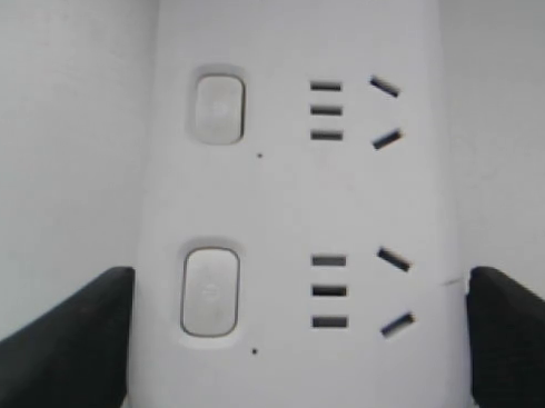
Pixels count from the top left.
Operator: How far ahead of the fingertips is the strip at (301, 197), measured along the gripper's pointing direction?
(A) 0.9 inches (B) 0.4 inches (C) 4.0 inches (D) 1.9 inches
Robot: B
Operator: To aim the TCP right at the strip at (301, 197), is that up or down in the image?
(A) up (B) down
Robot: A
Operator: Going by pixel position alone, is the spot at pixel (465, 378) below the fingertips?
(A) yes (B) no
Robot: A
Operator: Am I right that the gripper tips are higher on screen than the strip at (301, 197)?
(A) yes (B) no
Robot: B
